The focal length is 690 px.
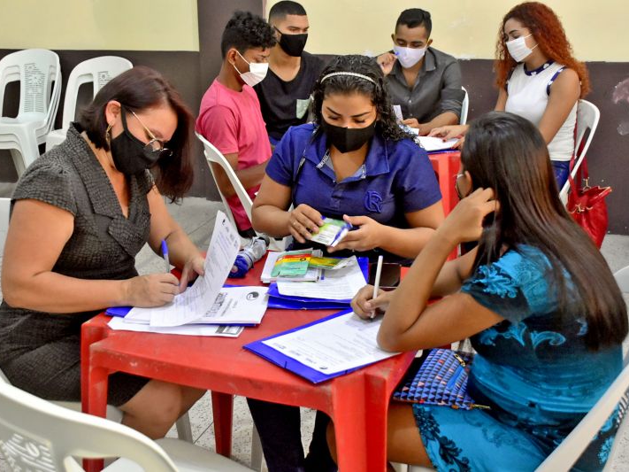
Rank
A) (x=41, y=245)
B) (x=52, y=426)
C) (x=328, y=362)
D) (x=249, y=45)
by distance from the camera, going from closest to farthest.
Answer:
(x=52, y=426) < (x=328, y=362) < (x=41, y=245) < (x=249, y=45)

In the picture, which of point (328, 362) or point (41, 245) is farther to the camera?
point (41, 245)

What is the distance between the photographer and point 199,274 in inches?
75.4

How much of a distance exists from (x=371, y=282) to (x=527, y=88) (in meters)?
2.21

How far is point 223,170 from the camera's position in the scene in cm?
299

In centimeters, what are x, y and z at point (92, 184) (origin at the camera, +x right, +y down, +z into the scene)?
(-58, -13, 181)

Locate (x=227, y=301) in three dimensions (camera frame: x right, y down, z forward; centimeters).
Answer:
(-22, 16, 173)

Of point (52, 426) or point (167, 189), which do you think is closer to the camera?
point (52, 426)

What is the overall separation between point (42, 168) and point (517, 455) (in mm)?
1301

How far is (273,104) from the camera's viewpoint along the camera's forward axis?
12.4ft

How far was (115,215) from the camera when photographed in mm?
1855

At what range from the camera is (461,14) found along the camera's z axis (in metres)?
4.39

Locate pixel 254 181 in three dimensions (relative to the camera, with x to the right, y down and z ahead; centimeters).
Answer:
(-27, -25, 311)

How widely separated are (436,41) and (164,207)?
113 inches

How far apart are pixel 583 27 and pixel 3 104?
14.0 feet

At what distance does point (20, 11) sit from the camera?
5345 mm

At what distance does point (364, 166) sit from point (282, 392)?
38.1 inches

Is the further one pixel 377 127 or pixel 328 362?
pixel 377 127

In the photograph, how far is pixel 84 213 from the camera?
1.77 m

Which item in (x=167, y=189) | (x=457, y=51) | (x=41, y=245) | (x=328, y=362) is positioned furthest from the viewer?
(x=457, y=51)

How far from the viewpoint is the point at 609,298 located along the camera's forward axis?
4.73 ft

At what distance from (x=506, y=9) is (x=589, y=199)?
1663mm

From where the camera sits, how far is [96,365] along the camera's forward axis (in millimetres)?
1523
